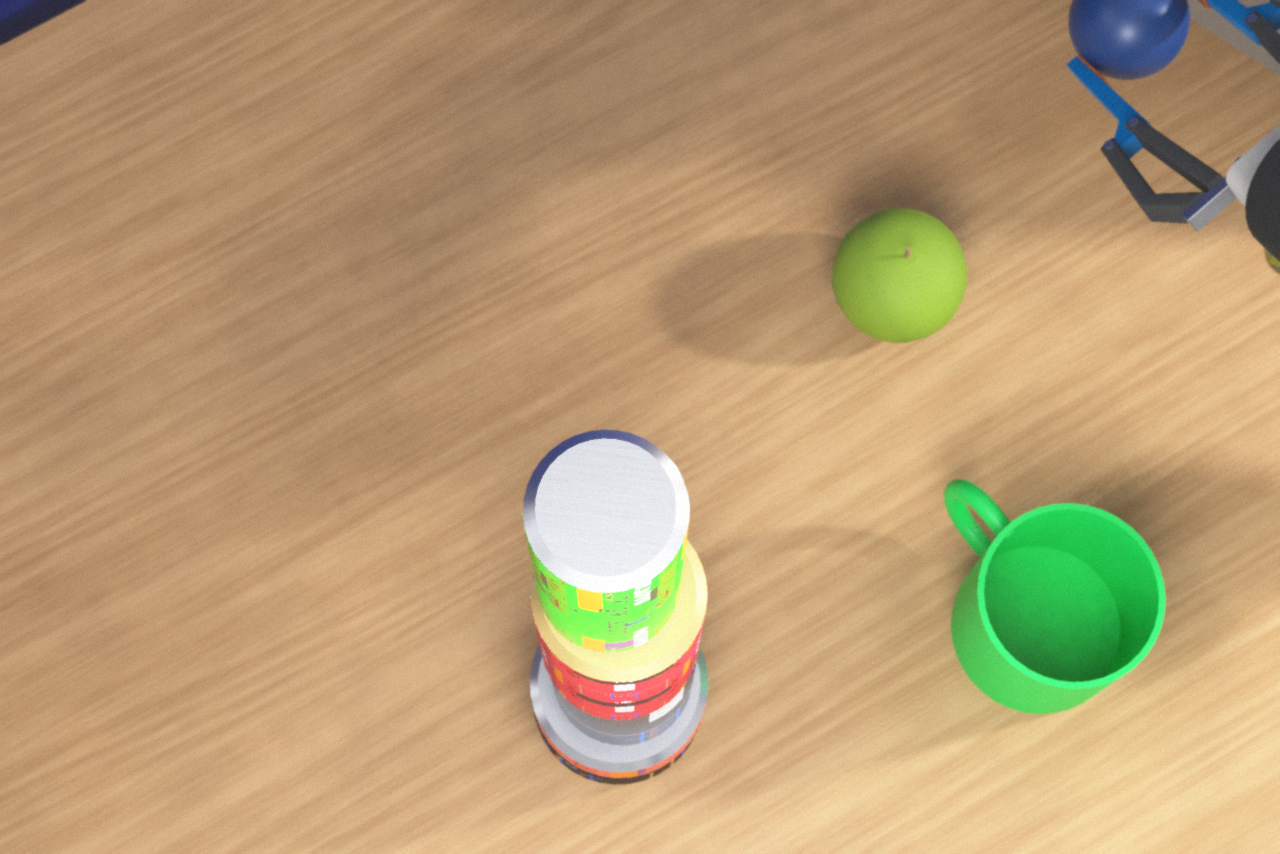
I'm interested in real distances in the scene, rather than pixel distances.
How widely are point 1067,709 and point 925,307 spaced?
8.41 inches

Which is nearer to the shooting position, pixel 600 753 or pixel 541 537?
pixel 541 537

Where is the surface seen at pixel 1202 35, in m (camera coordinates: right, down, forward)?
(0.305, -0.212, 1.265)

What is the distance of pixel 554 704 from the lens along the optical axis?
1104 mm

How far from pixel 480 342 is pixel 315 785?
243 mm

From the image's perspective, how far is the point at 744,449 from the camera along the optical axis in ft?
3.96

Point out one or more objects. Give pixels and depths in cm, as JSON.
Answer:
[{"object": "can", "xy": [607, 538], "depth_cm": 73.8}]

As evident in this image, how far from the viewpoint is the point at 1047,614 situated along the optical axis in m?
1.18

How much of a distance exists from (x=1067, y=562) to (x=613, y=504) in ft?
1.65

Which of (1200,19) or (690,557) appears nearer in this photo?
(690,557)

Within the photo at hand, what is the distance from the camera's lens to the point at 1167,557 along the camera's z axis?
47.02 inches

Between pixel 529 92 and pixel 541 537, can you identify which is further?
pixel 529 92

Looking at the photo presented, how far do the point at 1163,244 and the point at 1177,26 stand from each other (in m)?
0.17

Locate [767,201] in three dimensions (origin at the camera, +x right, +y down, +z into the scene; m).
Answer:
(0.068, -0.120, 1.240)

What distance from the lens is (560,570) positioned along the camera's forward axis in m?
0.74

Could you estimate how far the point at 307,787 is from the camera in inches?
45.78

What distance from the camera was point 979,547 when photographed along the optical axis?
3.833 feet

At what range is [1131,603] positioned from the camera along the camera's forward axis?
1152mm
